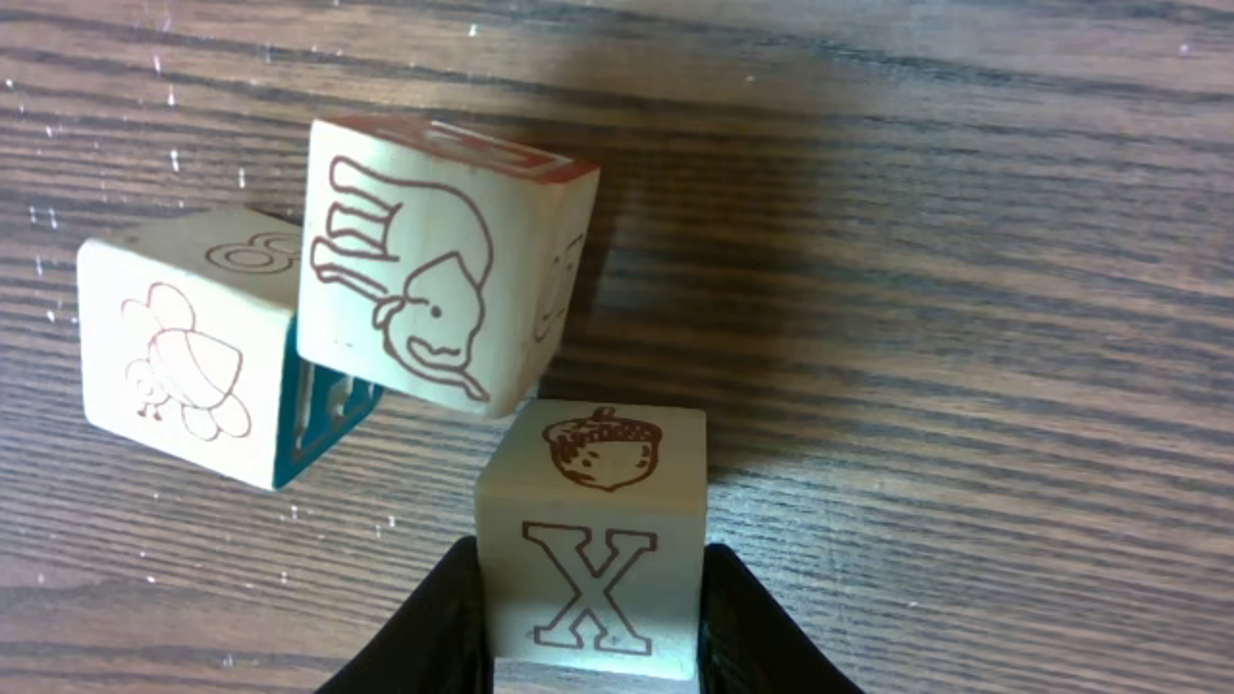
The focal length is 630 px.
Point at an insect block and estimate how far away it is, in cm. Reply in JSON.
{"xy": [174, 357], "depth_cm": 8.4}
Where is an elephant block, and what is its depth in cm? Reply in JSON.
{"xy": [444, 261], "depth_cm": 7.2}
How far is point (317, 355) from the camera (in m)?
0.080
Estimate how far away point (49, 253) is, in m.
0.119
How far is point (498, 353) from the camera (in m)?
0.076
